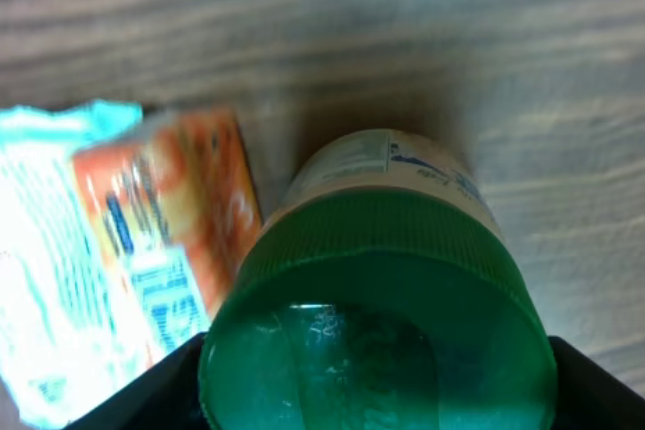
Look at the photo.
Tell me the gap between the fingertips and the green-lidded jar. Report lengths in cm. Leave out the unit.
2.8
